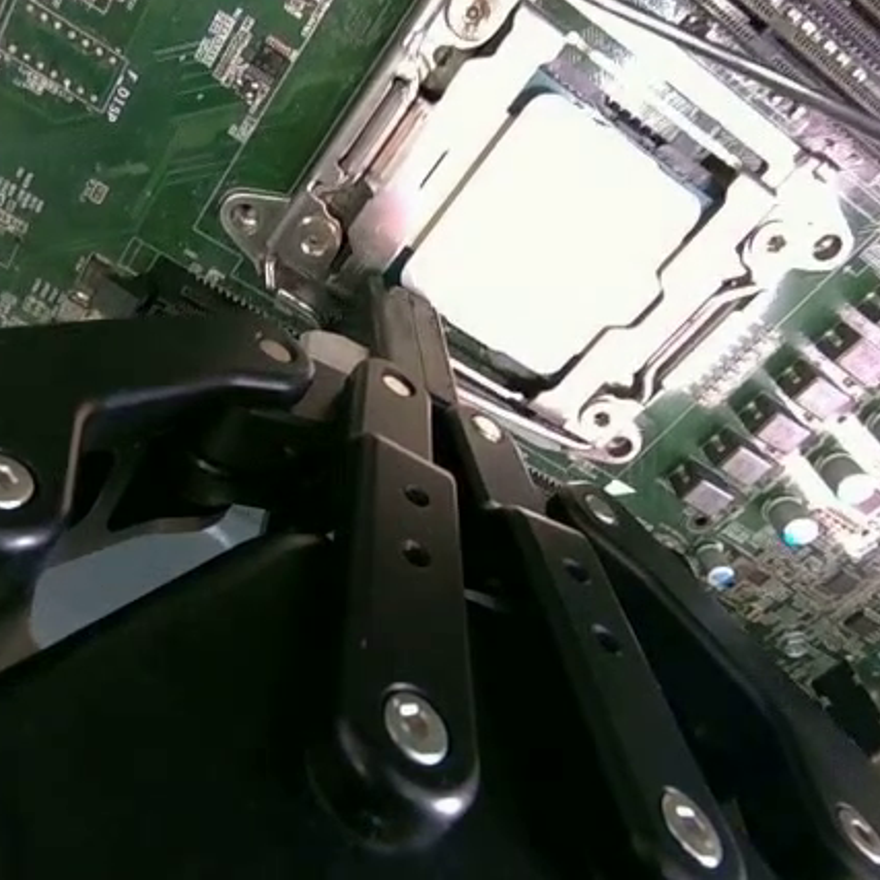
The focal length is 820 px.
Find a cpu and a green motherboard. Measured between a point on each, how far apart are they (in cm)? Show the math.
Cpu: at (549, 223), depth ≈ 14.3 cm
Green motherboard: at (149, 77), depth ≈ 13.9 cm
Difference in the image plane ≈ 7.3 cm
Depth difference = 14.3 - 13.9 = 0.4 cm
Straight-line distance = √(difference in the image plane² + depth difference²) = √(7.3² + 0.4²) = 7.3 cm
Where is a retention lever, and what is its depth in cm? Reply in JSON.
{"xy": [745, 64], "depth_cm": 13.5}
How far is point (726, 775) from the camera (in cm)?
8.9
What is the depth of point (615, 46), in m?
0.132
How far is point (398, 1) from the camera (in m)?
0.132
